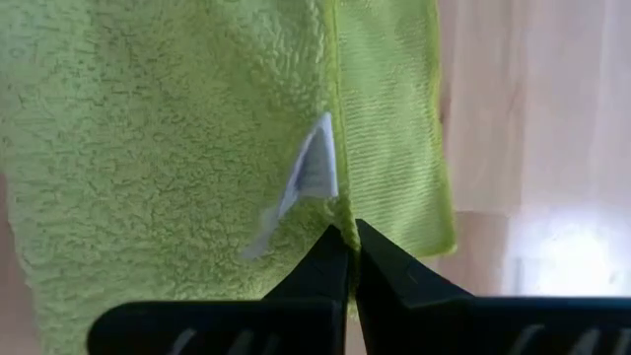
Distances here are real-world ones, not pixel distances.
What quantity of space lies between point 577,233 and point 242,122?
0.673 ft

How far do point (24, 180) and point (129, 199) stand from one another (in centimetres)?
3.1

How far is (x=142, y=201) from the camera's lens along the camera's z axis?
11.3 cm

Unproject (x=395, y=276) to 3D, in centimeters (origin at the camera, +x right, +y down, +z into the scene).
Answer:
(1.6, 2.0, 6.6)

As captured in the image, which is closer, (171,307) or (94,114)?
(171,307)

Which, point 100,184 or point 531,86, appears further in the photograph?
point 531,86

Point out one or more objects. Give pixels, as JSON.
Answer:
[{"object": "white label", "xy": [318, 171]}]

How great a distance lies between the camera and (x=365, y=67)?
14.1cm

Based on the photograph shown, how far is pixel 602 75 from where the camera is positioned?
19.5 centimetres

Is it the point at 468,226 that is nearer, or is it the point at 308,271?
the point at 308,271

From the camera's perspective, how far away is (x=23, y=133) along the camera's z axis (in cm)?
10.1

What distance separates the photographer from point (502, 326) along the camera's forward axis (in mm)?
35

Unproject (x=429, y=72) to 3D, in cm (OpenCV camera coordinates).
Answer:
(5.5, -5.2, 15.5)

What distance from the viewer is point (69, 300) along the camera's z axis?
0.105 metres

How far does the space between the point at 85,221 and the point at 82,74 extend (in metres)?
0.050

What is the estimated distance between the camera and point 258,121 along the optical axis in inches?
4.85

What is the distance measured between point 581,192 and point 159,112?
0.763 ft

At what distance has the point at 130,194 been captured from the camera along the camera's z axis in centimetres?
11.2
